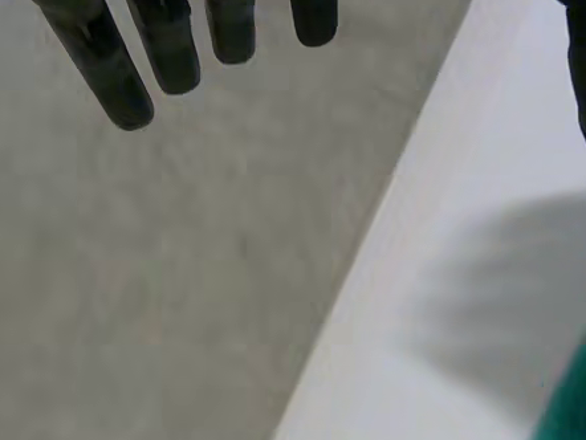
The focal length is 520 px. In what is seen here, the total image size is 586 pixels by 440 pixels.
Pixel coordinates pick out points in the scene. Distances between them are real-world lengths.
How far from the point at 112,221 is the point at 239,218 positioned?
0.368ft

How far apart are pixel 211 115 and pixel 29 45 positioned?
0.163 meters

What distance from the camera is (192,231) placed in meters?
0.486

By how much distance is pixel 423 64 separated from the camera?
52.8 cm

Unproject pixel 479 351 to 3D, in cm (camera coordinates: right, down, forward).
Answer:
(9.5, 6.7, 25.7)

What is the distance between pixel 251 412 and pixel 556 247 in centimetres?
33.7

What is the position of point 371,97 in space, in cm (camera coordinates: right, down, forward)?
(7.9, -12.2, 51.8)

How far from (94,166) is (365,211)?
0.251 metres

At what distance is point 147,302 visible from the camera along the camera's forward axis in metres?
0.477

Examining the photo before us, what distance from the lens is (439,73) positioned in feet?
1.725

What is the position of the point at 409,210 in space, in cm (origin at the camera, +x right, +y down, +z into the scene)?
(9.7, -0.8, 42.8)

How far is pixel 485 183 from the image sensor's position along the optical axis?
325 millimetres

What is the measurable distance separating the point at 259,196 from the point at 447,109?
0.189 m

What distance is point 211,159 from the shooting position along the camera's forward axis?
49.2 centimetres

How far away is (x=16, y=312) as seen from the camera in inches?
18.16

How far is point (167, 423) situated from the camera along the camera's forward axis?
474 millimetres

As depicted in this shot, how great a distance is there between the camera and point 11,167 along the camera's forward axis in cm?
46.7

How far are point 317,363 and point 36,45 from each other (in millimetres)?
372
